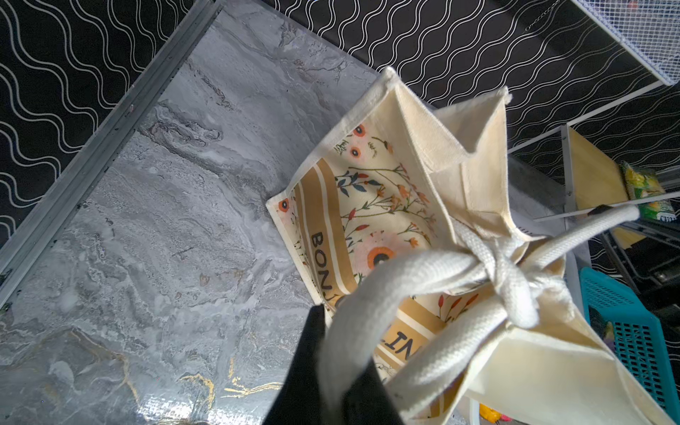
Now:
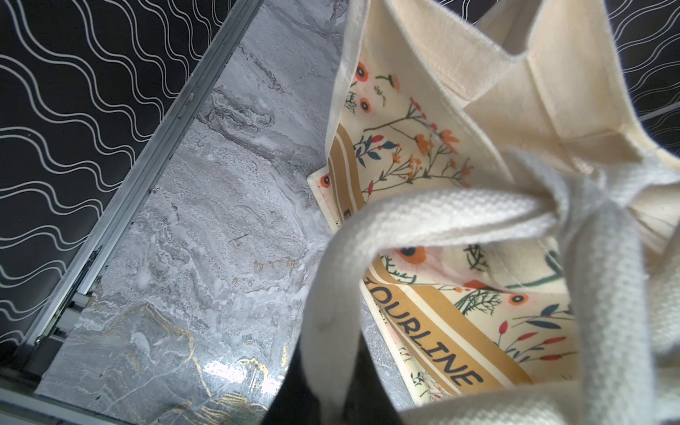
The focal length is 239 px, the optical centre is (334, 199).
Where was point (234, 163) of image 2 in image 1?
[179, 177]
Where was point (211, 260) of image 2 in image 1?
[152, 276]
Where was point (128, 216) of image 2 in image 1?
[49, 233]
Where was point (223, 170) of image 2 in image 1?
[166, 184]
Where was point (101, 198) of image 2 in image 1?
[15, 214]
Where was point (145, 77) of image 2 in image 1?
[78, 87]
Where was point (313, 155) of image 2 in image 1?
[262, 169]
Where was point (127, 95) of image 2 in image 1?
[56, 104]
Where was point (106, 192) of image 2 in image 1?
[21, 207]
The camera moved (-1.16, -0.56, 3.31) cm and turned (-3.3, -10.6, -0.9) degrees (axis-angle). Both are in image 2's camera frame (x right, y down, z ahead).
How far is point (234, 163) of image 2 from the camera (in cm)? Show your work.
Same point in image 1: (179, 177)
Lens distortion: small
Corrected for the turn = (179, 177) rotated by (3.3, 10.6, 0.9) degrees = (235, 164)
Parallax in x = 235 - 234 = 1 px, too small to triangulate
Estimated depth ≈ 35.9 cm
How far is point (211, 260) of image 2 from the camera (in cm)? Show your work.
Same point in image 1: (152, 276)
Lens distortion: small
Corrected for the turn = (152, 276) rotated by (3.3, 10.6, 0.9) degrees = (215, 251)
Parallax in y = 251 - 260 = -9 px, too small to triangulate
Estimated depth ≈ 32.4 cm
